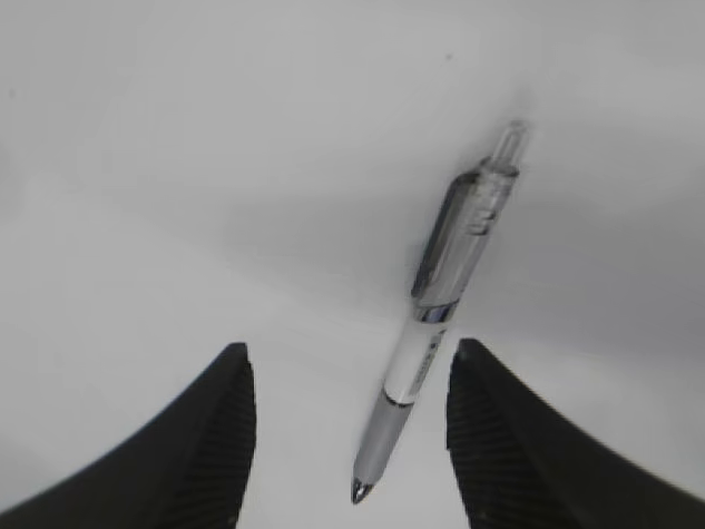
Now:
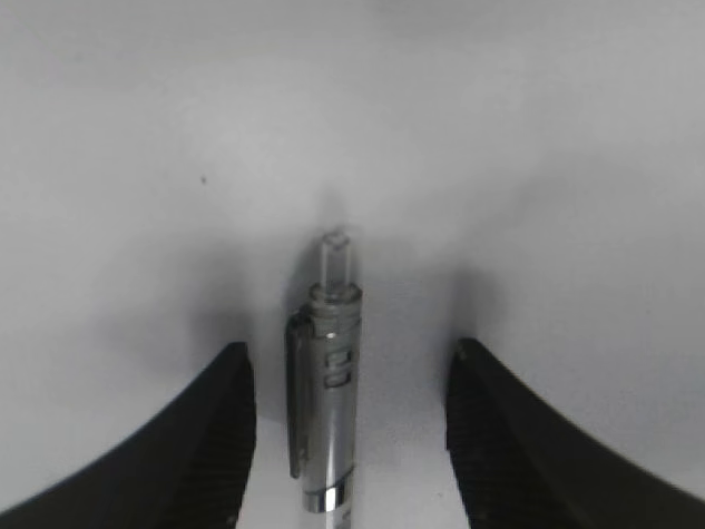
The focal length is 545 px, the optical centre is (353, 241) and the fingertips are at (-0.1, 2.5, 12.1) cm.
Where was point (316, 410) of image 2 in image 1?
[452, 248]
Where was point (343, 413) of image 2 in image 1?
[471, 256]
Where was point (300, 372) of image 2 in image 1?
[450, 216]
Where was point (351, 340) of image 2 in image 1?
[498, 204]
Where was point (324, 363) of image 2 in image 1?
[472, 215]
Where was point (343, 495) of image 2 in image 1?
[445, 315]
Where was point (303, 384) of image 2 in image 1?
[450, 226]
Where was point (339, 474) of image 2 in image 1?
[449, 300]
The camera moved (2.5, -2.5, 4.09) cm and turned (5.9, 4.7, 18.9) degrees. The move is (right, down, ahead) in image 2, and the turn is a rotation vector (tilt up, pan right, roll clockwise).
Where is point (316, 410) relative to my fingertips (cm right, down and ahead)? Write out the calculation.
Same point in image 1: (452, 248)
Lens distortion: small
With the camera's turn undone = (452, 248) rotated by (-5.9, -4.7, -18.9) degrees = (414, 278)
Disparity in y = 278 - 410 = -132 px
Pixels from centre = 278 - 241 = 37 px
Depth = (focal length * move down - pixels from centre * move ahead) / disparity = (545 * (-2.5) - 37 * 4.09) / (-132) = (-1362.5 - 151.33) / (-132) = -1513.83 / (-132) = 11.5 cm
Right of the camera = (x - centre x) * depth / focal length = (316 - 353) * 11.5 / 545 = -0.8 cm
Down from the camera = (y - centre y) * depth / focal length = (410 - 241) * 11.5 / 545 = 3.6 cm
Offset = (right, down, depth) - fingertips = (-0.8, 3.6, 11.5) - (-0.1, 2.5, 12.1) = (-0.7, 1.1, -0.6) cm
If I closed now, would that point be between the fingertips? yes
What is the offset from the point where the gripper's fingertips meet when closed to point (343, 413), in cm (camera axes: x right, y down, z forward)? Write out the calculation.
Same point in image 1: (471, 256)
Lens distortion: small
With the camera's turn undone = (471, 256) rotated by (-5.9, -4.7, -18.9) degrees = (434, 279)
Disparity in y = 279 - 413 = -134 px
Pixels from centre = 279 - 241 = 38 px
Depth = (focal length * move down - pixels from centre * move ahead) / disparity = (545 * (-2.5) - 38 * 4.09) / (-134) = (-1362.5 - 155.42) / (-134) = -1517.92 / (-134) = 11.3 cm
Right of the camera = (x - centre x) * depth / focal length = (343 - 353) * 11.3 / 545 = -0.2 cm
Down from the camera = (y - centre y) * depth / focal length = (413 - 241) * 11.3 / 545 = 3.6 cm
Offset = (right, down, depth) - fingertips = (-0.2, 3.6, 11.3) - (-0.1, 2.5, 12.1) = (-0.1, 1.1, -0.8) cm
If I closed now, would that point be between the fingertips? yes
